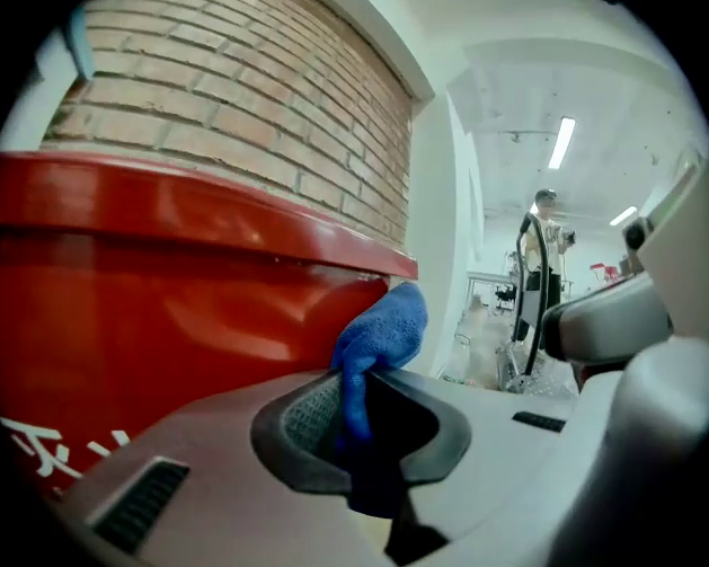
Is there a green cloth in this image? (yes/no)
No

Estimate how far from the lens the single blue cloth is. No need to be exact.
Looks like 96 millimetres.

